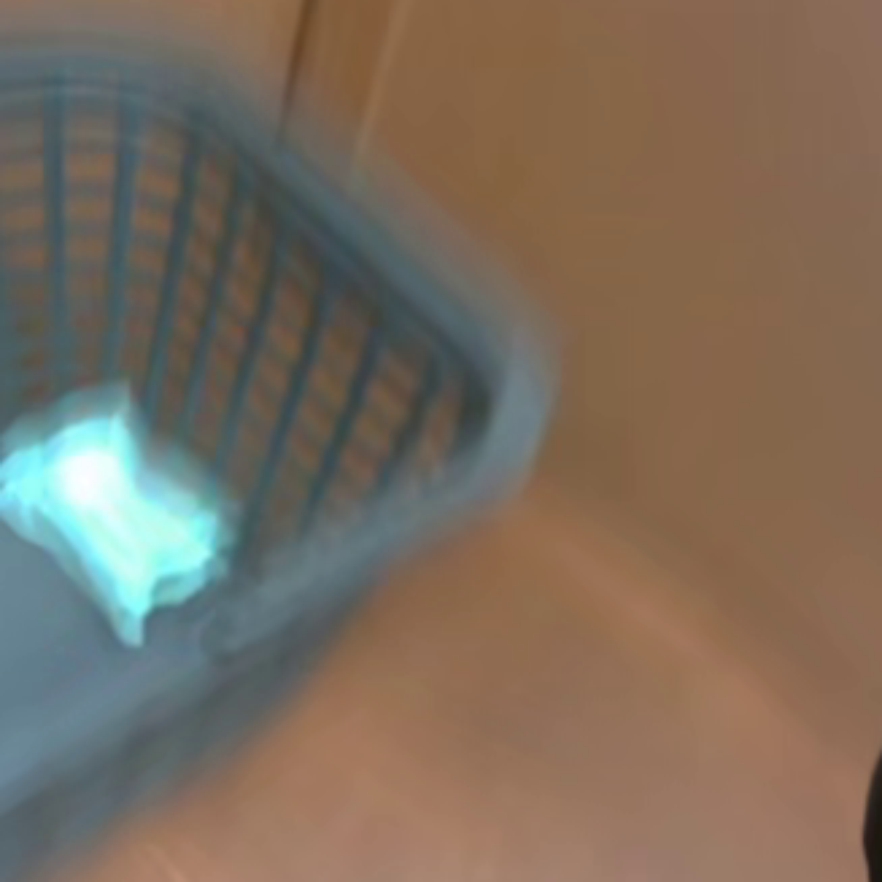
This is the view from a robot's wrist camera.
**In a right-to-left scan of the image, is the pale green toilet tissue pack met before or after the midpoint?**
after

**Suppose the picture is shown in a mirror. Does the pale green toilet tissue pack then appear on the left?**
no

